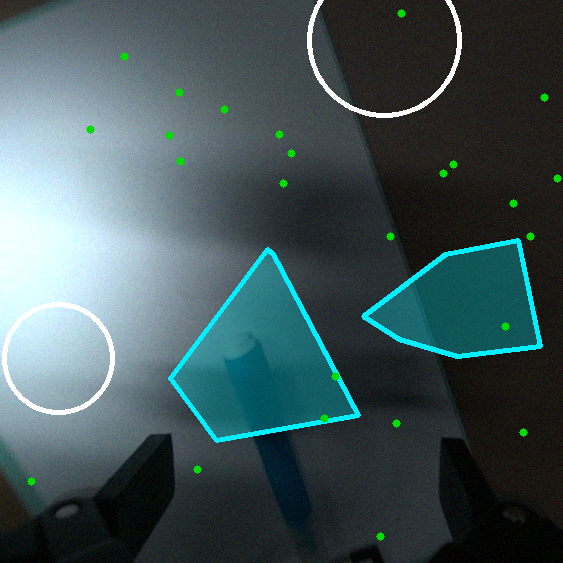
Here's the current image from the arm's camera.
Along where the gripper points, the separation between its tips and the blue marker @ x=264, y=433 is 0.05 meters.
